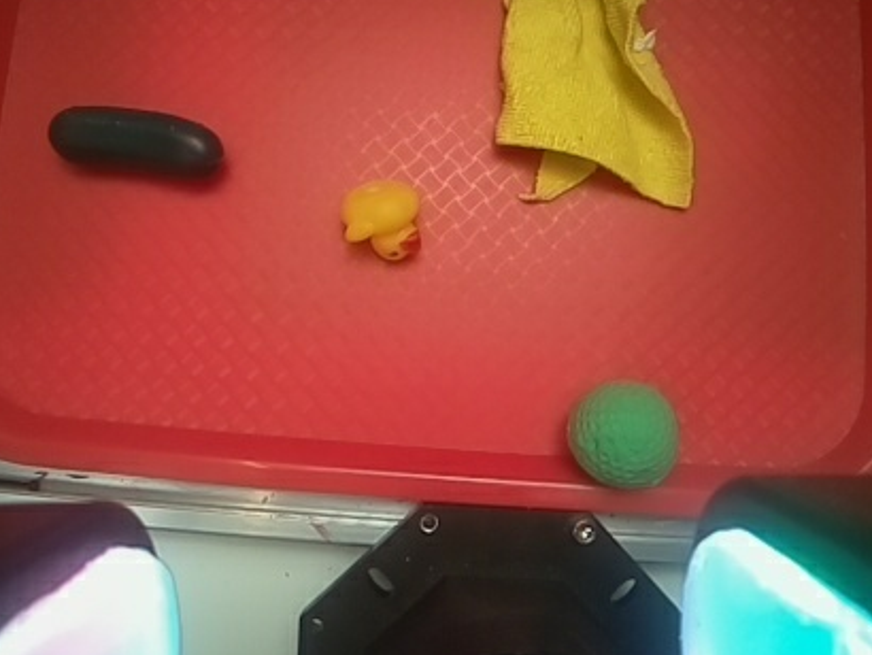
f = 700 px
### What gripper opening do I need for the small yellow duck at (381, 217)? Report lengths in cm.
3.1 centimetres

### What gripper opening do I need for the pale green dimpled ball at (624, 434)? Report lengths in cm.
4.2 centimetres

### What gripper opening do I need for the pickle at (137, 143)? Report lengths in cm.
2.7 centimetres

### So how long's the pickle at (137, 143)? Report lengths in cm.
7.6 centimetres

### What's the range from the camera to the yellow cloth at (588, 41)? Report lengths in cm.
30.3 centimetres

